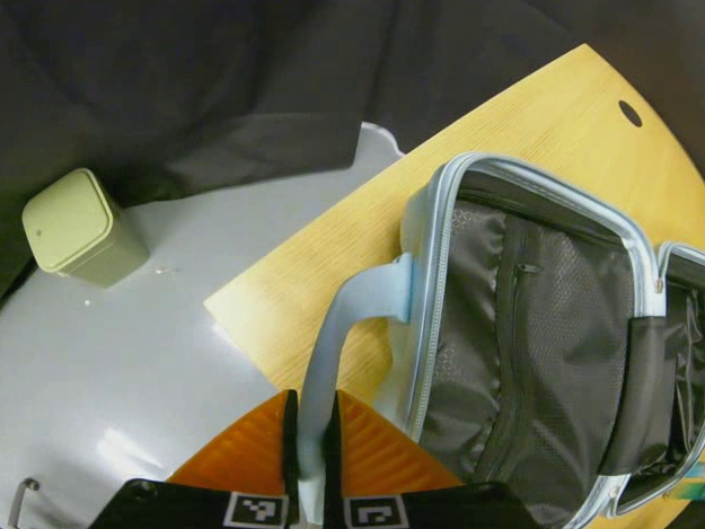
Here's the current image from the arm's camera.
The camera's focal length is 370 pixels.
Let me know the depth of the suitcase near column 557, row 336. Roughly 23.3 cm
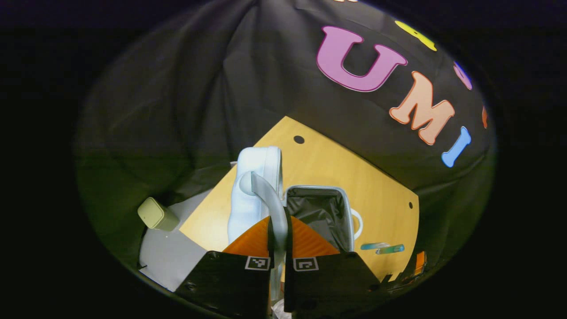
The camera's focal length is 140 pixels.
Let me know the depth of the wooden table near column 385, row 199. Roughly 58.1 cm
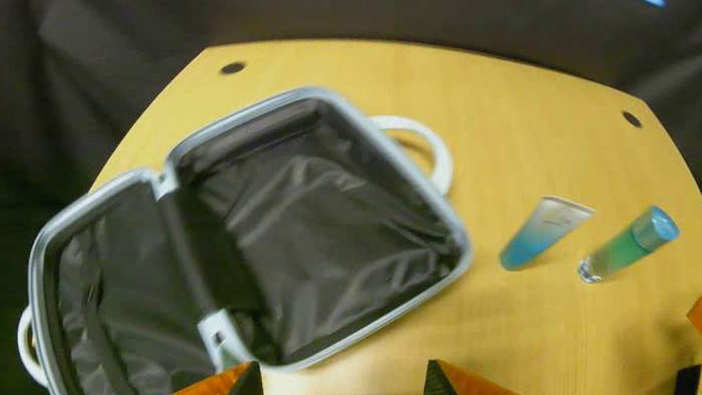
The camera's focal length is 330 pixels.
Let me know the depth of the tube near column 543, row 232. Roughly 25.2 cm
